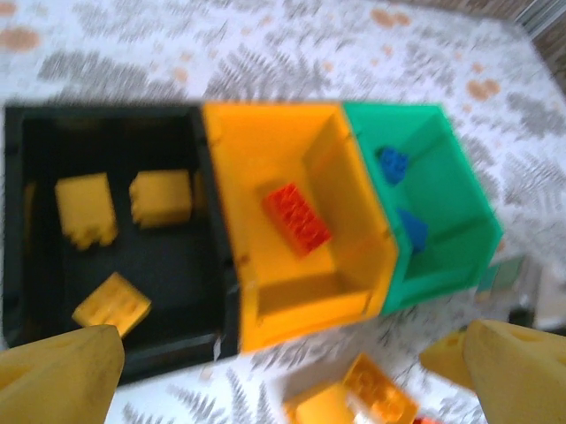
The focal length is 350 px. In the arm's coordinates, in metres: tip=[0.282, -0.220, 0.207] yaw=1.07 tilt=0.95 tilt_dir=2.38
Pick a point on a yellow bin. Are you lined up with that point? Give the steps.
Yellow bin: pixel (292, 309)
Where the gripper would land if lowered vertically: (210, 363)
Error right in the picture: about 0.054 m
Error up in the picture: about 0.035 m
Picture right, in the arm's axes = (cos(yaw), sin(yaw)) = (cos(1.07), sin(1.07)) = (0.480, 0.877)
Picture up, in the arm's axes = (-sin(yaw), cos(yaw)) = (-0.877, 0.480)
Move = error right * picture right + error up * picture up = 0.054 * (0.480, 0.877) + 0.035 * (-0.877, 0.480) = (-0.005, 0.064) m
Target = tip + move = (0.282, -0.220) + (-0.005, 0.064) = (0.277, -0.156) m
Length of the move = sqrt((-0.005)^2 + 0.064^2) = 0.064 m
Lined up (within 0.02 m)? 0.064 >= 0.02, so no
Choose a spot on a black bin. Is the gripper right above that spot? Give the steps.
Black bin: pixel (168, 274)
Where the gripper would land if lowered vertically: (210, 363)
Error right in the picture: about -0.034 m
Error up in the picture: about 0.066 m
Picture right, in the arm's axes = (cos(yaw), sin(yaw)) = (cos(1.07), sin(1.07)) = (0.480, 0.877)
Picture up, in the arm's axes = (-sin(yaw), cos(yaw)) = (-0.877, 0.480)
Move = error right * picture right + error up * picture up = -0.034 * (0.480, 0.877) + 0.066 * (-0.877, 0.480) = (-0.074, 0.002) m
Target = tip + move = (0.282, -0.220) + (-0.074, 0.002) = (0.208, -0.218) m
Length of the move = sqrt((-0.074)^2 + 0.002^2) = 0.074 m
Lined up (within 0.02 m)? 0.074 >= 0.02, so no
